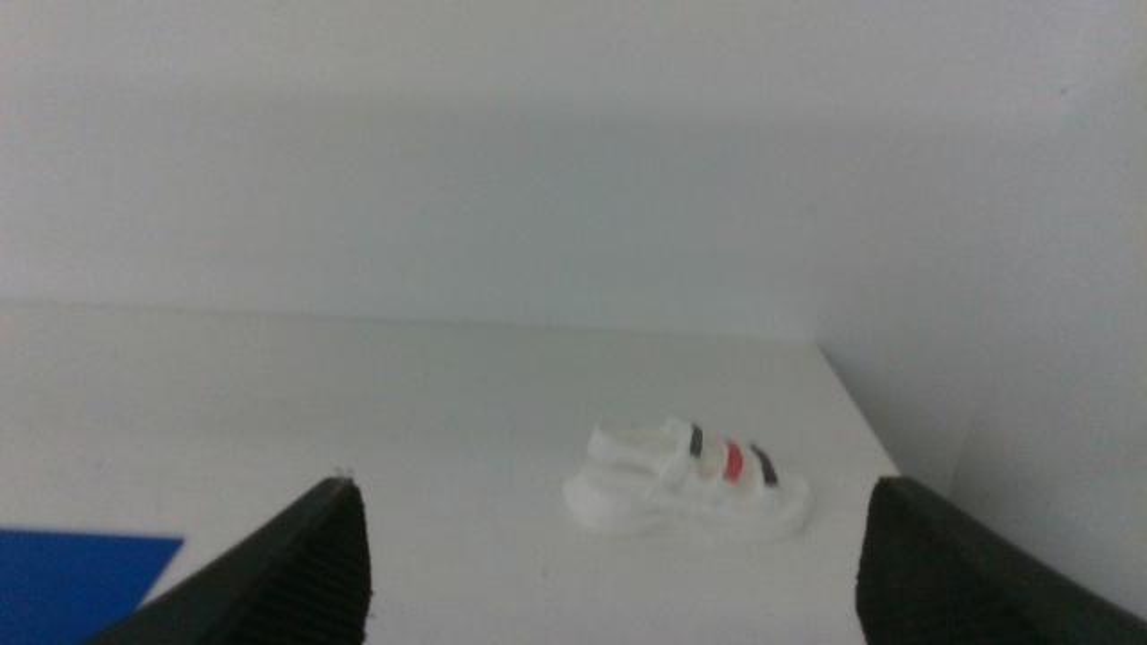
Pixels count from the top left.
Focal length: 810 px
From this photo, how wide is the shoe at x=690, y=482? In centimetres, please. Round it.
Around 5 cm, I'd say.
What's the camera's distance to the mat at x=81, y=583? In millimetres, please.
Looks like 362 mm.
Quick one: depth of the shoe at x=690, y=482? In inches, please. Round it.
Its depth is about 16 in.
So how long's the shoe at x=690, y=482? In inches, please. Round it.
Estimated 5 in.
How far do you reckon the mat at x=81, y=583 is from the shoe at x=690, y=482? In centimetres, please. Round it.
Looks like 28 cm.
